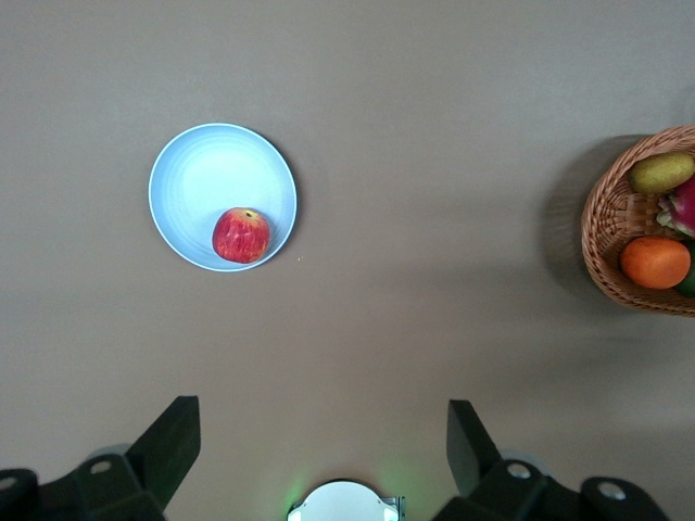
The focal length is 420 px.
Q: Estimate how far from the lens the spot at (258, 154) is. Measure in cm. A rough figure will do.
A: 56 cm from the camera.
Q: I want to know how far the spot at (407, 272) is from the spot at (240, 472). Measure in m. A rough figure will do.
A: Close to 0.44 m.
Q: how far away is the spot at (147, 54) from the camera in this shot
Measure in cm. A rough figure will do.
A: Estimated at 54 cm.
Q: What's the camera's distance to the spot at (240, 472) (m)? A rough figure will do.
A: About 0.70 m.
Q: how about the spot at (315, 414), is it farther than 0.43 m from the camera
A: Yes.
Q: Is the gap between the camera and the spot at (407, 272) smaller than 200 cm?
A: Yes.
